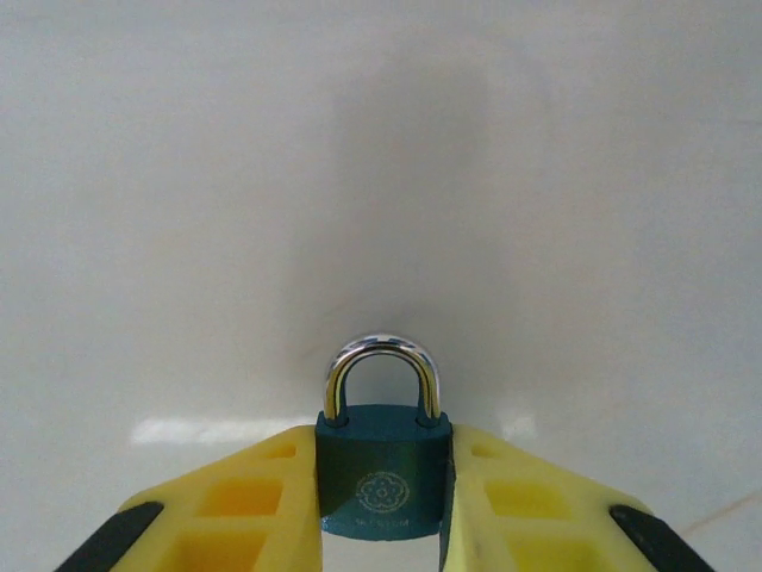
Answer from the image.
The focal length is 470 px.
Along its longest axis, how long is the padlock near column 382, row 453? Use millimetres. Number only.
39
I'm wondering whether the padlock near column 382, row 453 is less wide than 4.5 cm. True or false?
true
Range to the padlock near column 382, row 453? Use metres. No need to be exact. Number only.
0.08
